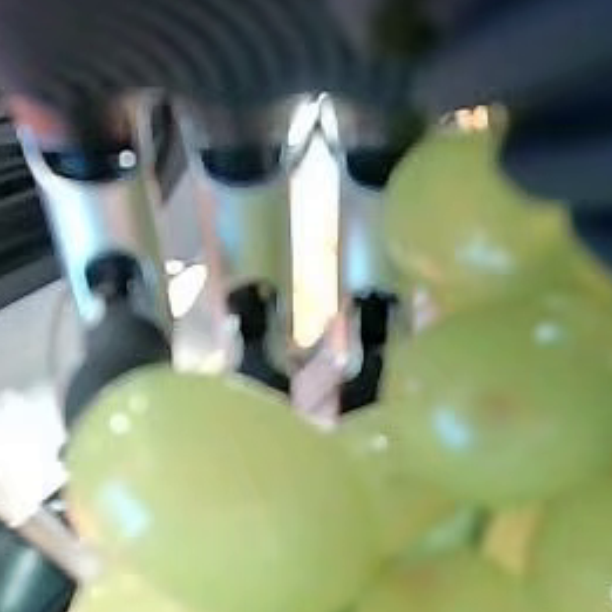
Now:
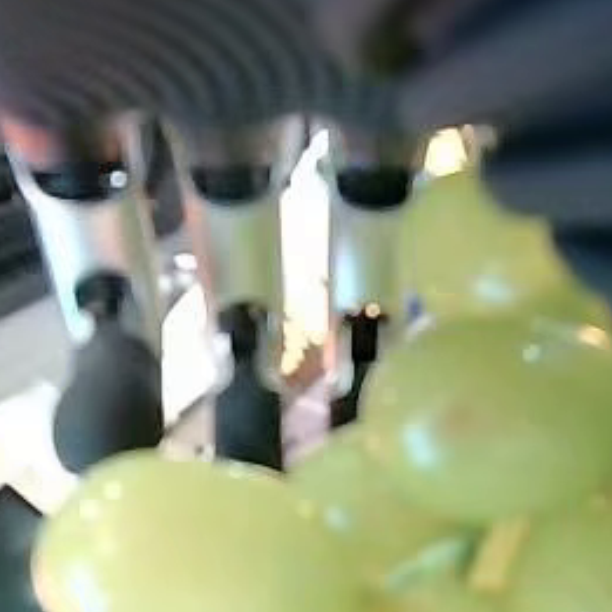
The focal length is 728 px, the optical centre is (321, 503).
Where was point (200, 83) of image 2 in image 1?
on the gripper
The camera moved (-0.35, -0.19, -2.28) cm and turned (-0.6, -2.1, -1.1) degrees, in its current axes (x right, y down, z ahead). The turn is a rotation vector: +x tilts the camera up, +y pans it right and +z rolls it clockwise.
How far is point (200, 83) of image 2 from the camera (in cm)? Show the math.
Same point in image 1: it moves with the camera, so can't triangulate
Estimated depth ≈ 7.8 cm
